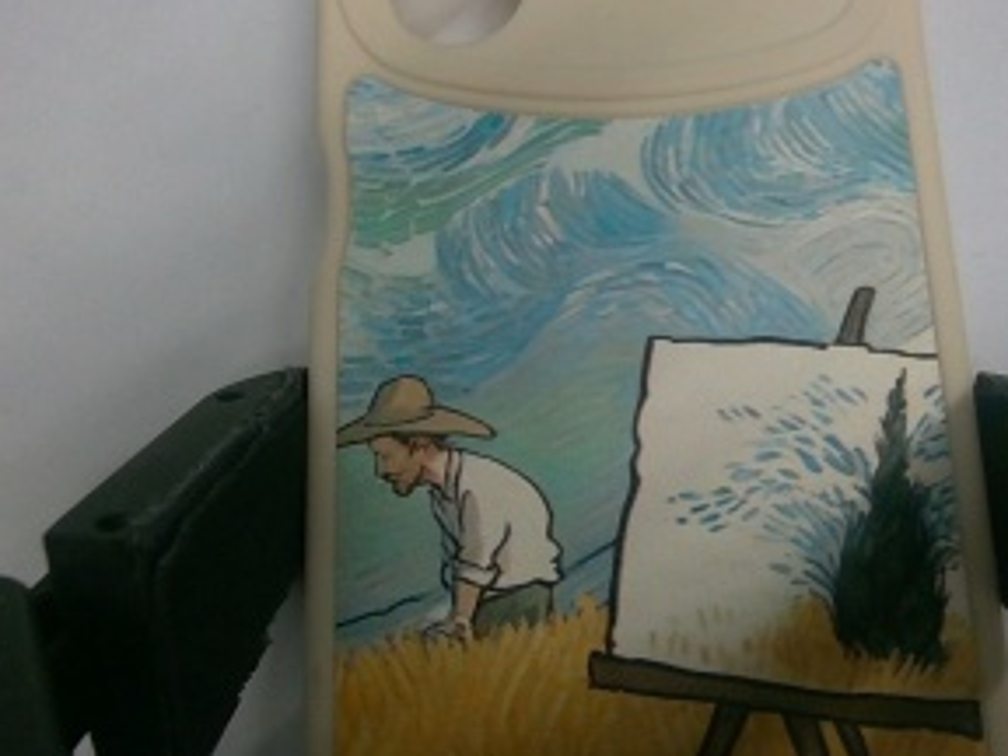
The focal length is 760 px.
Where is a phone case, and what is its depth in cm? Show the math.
Position in the image: (649, 572)
Edges: (313, 358), (964, 358)
Apparent size = 964 − 313 = 651 px
Real size ≈ 7.0 cm
Distance = focal length × real size / apparent size = 760 × 7.0 / 651 = 8.2 cm
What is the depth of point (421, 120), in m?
0.086
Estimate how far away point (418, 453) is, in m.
0.078
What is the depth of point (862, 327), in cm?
8.1
